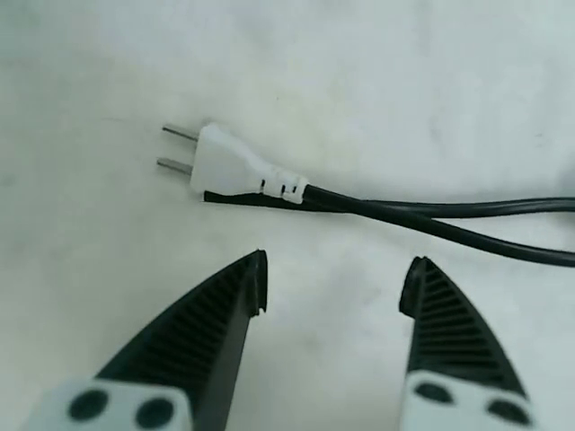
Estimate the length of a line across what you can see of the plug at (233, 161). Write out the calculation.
Physical size ≈ 2.3 cm
Edge pixels: (216, 192), (245, 143)
Size in pixels = √((245 - 216)² + (192 - 143)²) = 57 px
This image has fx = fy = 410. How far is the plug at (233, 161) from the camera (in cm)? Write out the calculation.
Distance from the camera = focal length × physical size / size in pixels = 410 × 2.3 / 57 = 16.5 cm
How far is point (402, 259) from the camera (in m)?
0.16
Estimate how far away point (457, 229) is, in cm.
14.5
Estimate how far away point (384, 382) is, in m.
0.19
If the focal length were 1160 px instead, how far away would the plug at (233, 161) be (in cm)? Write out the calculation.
Distance from the camera = focal length × physical size / size in pixels = 1160 × 2.3 / 57 = 46.8 cm
